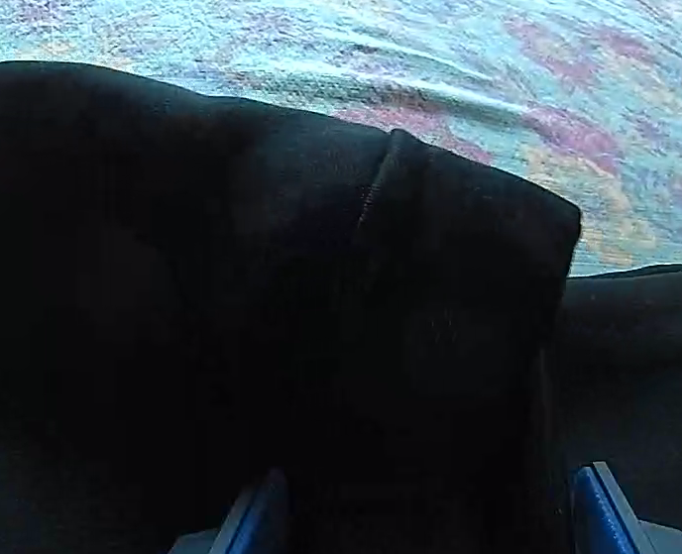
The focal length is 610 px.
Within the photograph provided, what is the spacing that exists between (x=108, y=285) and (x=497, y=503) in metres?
0.099

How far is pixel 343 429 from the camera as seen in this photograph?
0.123 metres

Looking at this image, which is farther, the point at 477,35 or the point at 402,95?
the point at 477,35

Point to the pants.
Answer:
[32,304]

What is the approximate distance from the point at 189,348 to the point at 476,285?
63mm

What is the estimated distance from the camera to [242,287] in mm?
121

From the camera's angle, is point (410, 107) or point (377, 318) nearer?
point (377, 318)

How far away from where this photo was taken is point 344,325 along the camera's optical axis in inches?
4.69

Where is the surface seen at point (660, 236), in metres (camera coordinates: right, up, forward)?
(0.174, 0.025, 0.300)

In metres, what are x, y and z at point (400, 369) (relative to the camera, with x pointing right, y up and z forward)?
(0.012, -0.018, 0.120)

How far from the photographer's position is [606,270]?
26.8 centimetres

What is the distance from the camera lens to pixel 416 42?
34.1cm

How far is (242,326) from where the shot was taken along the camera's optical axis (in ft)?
0.403

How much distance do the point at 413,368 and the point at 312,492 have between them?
34 millimetres

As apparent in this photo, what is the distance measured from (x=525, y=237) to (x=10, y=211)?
0.383 feet

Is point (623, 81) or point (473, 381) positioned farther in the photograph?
point (623, 81)

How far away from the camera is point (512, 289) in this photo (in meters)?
0.121

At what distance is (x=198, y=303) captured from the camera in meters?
0.127
